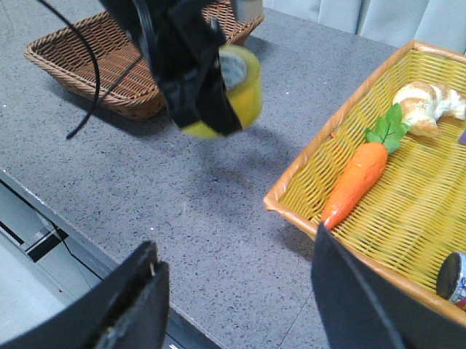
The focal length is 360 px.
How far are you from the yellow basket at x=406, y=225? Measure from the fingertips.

336 mm.

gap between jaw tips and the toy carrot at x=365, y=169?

328 mm.

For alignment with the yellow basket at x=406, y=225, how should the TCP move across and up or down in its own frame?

Right by 186 mm, down by 127 mm.

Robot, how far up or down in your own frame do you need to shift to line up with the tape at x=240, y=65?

Up by 38 mm.

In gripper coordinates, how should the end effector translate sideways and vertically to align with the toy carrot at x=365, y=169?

Right by 147 mm, down by 75 mm.

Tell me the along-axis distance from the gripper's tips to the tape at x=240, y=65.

297 mm.

